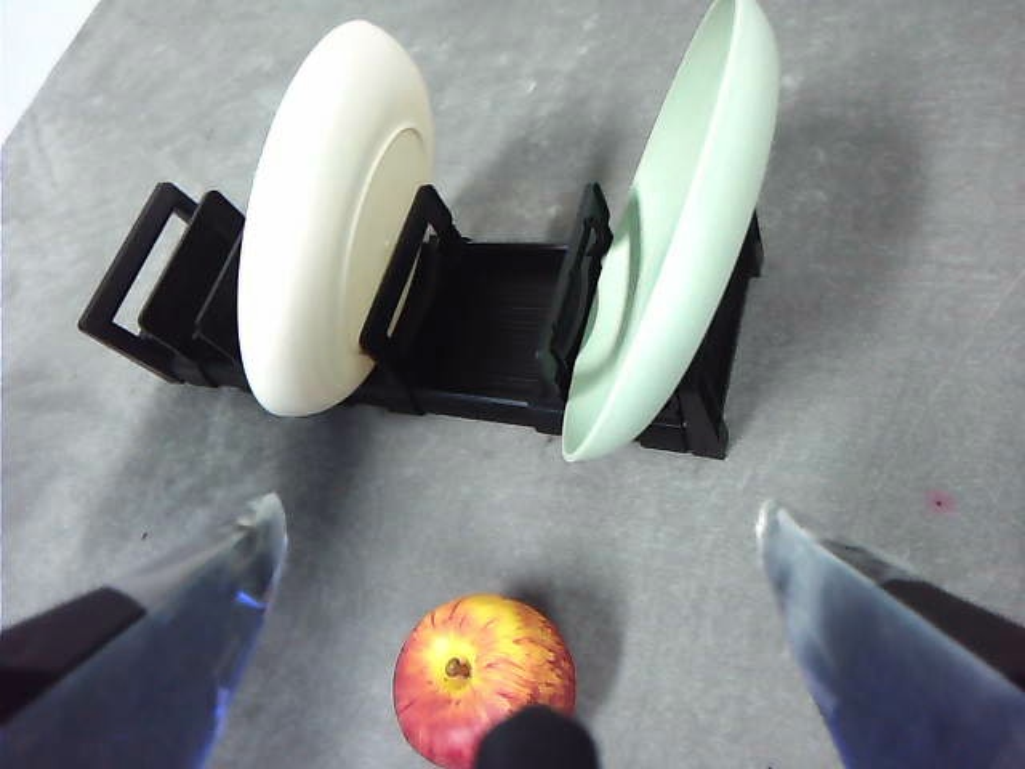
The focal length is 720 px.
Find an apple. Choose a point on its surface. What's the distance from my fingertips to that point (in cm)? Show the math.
Where the fingertips would meet: pixel (524, 521), depth ≈ 13.4 cm
Apple: pixel (482, 675), depth ≈ 28.1 cm
Forward = object depth - fingertip depth = 28.1 - 13.4 = 14.7 cm
Right of the fingertips ≈ -1.6 cm
Down from the fingertips ≈ 8.8 cm
Distance = √(forward² + right² + down²) = √(14.7² + (-1.6)² + 8.8²) = 17.2 cm
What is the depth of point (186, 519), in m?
0.456
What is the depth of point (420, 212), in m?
0.399
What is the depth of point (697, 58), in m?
0.316
